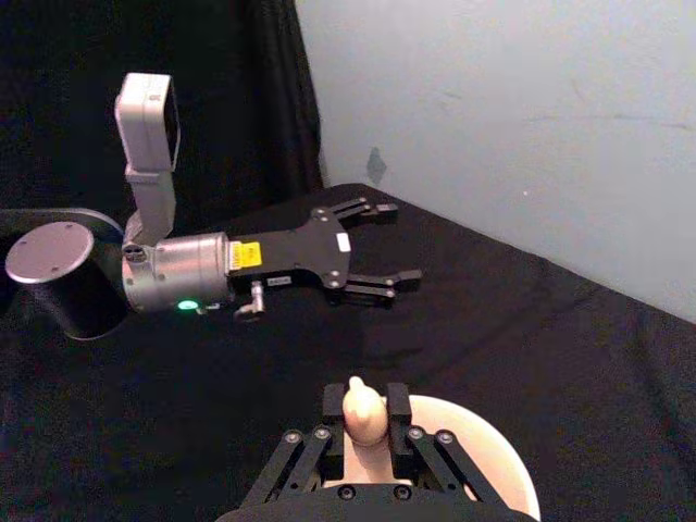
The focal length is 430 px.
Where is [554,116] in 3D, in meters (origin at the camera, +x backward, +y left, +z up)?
(-0.455, -0.223, 0.155)

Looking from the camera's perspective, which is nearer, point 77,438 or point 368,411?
point 368,411

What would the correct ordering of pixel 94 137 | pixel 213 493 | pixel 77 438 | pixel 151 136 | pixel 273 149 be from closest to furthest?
pixel 151 136 < pixel 213 493 < pixel 77 438 < pixel 94 137 < pixel 273 149

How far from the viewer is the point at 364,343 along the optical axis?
44.1 cm

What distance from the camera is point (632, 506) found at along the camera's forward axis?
26.7 cm

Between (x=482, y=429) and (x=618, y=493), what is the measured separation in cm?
11.2

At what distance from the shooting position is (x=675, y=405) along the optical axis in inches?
12.80

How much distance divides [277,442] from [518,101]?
1.438 feet

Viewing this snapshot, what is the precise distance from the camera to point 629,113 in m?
0.390

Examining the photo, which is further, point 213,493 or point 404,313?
point 404,313

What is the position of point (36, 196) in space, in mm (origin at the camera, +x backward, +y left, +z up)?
(-765, 559, 118)

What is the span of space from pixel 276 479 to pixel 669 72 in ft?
1.411

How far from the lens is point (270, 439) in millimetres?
348

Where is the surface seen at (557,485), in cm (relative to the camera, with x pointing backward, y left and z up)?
(-28.5, -14.2, -15.1)

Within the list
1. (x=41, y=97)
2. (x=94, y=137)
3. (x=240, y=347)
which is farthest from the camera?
(x=94, y=137)

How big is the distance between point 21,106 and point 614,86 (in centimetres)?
86.0

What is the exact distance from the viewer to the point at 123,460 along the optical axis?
34.6cm

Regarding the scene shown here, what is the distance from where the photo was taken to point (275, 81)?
0.877 meters

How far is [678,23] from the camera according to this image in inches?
13.24

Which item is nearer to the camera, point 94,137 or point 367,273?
point 367,273

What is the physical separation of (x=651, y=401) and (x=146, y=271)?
15.64 inches

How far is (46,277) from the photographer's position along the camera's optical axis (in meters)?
0.284

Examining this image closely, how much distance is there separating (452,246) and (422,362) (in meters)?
0.231
